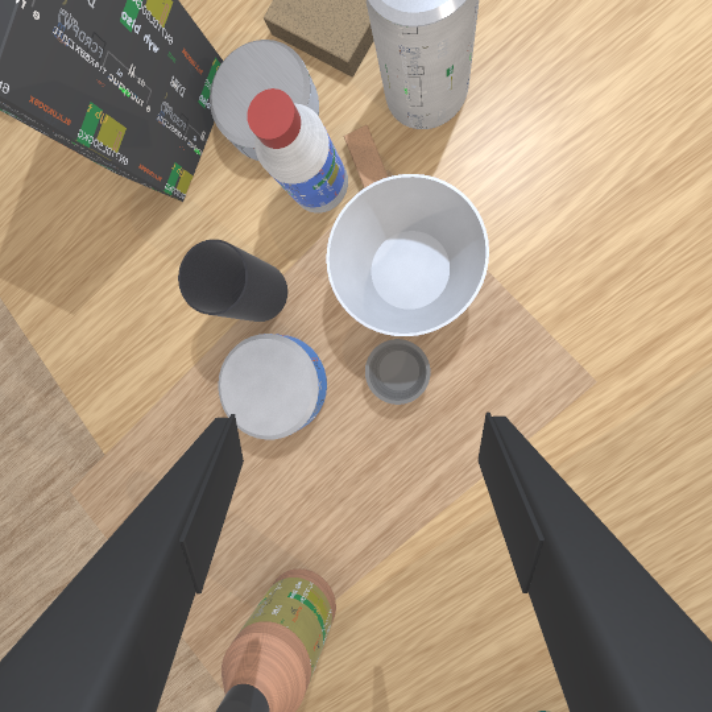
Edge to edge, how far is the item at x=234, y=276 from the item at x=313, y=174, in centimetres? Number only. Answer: 5
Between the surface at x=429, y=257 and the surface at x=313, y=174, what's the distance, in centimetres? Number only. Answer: 11
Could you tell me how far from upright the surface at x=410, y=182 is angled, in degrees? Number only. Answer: 19
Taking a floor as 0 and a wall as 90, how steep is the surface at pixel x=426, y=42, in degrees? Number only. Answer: 90
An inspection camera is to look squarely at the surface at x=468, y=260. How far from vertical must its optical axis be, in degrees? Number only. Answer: 68
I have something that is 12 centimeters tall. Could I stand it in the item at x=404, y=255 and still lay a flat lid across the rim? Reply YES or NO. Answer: NO
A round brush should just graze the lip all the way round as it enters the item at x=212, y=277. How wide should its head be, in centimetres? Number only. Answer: 5
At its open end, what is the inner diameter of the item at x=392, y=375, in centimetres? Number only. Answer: 4
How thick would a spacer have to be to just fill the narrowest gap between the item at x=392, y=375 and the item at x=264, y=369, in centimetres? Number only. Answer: 4
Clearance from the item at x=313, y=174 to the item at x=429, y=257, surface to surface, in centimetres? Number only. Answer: 3
